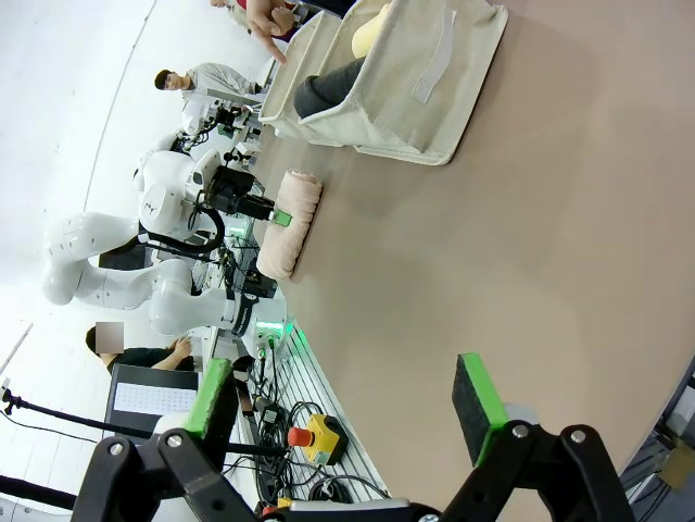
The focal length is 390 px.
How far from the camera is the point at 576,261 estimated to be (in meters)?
0.255

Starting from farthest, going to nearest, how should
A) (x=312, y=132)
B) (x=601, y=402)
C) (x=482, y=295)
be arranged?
(x=312, y=132) > (x=482, y=295) > (x=601, y=402)

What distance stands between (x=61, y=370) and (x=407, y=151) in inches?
170.14

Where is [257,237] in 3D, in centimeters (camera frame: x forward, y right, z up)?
(114.3, -26.7, 9.0)

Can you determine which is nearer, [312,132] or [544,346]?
[544,346]

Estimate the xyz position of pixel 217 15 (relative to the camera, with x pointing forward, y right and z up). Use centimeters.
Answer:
(480.7, -193.8, 374.3)

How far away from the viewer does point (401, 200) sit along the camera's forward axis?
494mm

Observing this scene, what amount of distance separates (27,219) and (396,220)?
595.4 cm

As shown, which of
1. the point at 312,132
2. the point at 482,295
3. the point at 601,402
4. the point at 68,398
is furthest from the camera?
the point at 68,398

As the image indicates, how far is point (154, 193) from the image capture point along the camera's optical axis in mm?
693

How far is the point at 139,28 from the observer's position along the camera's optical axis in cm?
427.7

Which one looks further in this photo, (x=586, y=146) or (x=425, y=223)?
(x=425, y=223)

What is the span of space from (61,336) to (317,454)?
445.2 cm

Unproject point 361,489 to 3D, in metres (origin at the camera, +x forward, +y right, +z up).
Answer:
(0.622, 0.023, -0.390)

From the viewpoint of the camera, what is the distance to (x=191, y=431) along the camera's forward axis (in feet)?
0.308

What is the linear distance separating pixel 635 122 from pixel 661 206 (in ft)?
0.234

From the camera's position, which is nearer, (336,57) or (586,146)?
(586,146)

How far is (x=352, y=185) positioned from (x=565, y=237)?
0.420m

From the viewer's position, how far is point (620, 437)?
0.617 ft

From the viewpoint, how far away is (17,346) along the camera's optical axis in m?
3.135

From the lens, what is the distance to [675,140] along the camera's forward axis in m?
0.192

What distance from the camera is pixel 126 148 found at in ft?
15.452
